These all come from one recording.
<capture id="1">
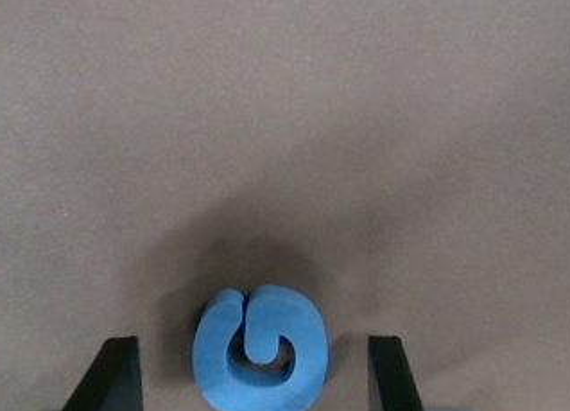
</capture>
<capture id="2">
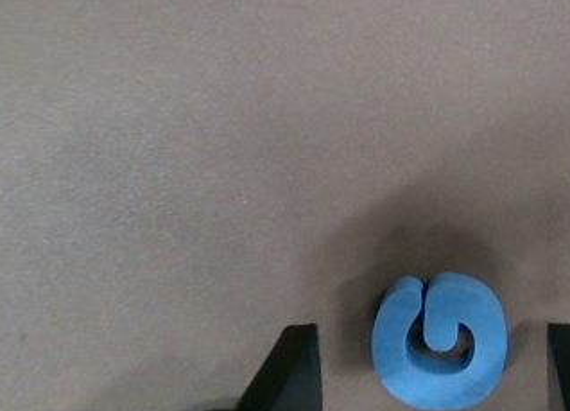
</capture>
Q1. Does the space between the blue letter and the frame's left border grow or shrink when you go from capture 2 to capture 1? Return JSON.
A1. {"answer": "shrink"}

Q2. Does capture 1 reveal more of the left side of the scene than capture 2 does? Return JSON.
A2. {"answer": "no"}

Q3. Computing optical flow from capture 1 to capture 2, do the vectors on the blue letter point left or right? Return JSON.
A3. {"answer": "right"}

